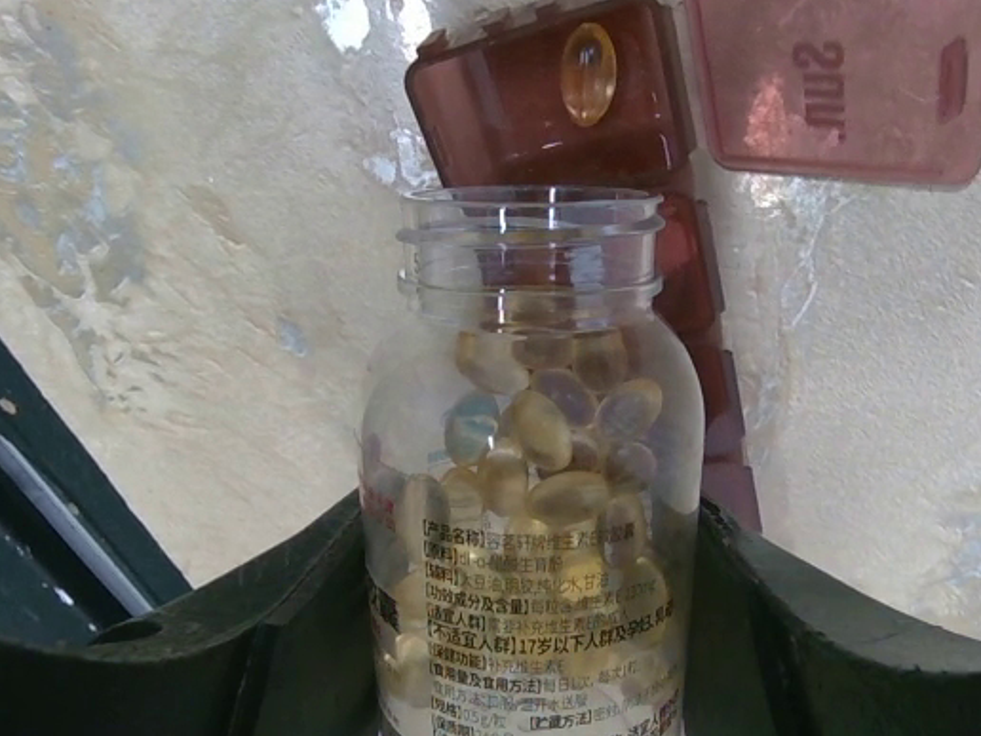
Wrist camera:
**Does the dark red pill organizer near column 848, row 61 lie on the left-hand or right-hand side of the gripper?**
Right.

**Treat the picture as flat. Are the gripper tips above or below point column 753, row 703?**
Above.

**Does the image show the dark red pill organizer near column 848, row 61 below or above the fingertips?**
Above.

